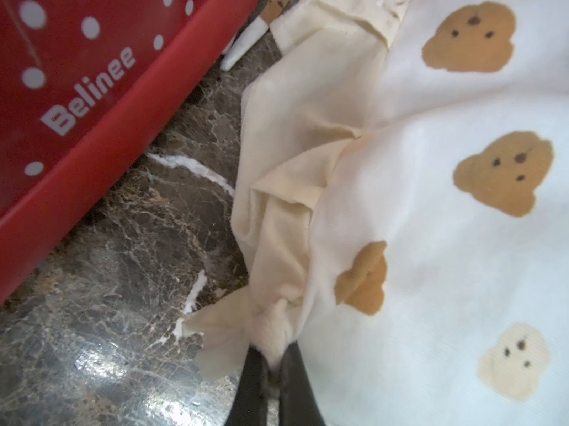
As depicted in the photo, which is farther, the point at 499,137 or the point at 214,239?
the point at 214,239

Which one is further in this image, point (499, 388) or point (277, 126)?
point (277, 126)

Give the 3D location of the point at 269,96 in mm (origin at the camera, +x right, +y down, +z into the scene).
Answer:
(-9, -66, 143)

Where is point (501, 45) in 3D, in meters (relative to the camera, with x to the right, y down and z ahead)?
(0.095, -0.070, 0.110)

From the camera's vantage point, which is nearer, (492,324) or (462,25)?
(492,324)

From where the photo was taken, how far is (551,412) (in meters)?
0.099

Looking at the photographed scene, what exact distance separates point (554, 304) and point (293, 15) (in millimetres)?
186

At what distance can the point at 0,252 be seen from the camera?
0.091m

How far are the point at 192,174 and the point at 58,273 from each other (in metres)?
0.088

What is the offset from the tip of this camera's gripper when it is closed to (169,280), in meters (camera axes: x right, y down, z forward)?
(-0.064, -0.012, 0.045)

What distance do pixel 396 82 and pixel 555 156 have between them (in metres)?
0.069

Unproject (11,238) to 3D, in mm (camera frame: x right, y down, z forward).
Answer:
(-112, 10, 91)

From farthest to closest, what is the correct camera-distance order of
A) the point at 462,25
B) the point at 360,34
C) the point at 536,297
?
the point at 360,34
the point at 462,25
the point at 536,297

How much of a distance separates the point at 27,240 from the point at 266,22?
185 mm

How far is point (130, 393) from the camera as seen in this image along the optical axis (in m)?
0.128

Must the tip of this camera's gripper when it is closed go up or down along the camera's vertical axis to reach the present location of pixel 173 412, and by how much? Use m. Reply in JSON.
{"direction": "down", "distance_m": 0.057}

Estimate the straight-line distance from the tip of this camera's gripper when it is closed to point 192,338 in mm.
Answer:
70

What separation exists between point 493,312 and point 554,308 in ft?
0.068

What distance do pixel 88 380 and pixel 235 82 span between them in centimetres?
18.9

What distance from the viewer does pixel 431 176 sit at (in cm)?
9.8

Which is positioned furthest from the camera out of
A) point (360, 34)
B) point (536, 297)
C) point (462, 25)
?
point (360, 34)

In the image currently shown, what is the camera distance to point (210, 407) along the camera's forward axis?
140 millimetres

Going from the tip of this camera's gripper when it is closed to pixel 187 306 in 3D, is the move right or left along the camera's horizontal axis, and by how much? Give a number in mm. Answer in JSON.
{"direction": "left", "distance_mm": 54}

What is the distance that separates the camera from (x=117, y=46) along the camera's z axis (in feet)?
0.290

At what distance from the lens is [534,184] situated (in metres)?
0.095

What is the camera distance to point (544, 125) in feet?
0.310

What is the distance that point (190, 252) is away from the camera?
0.145m
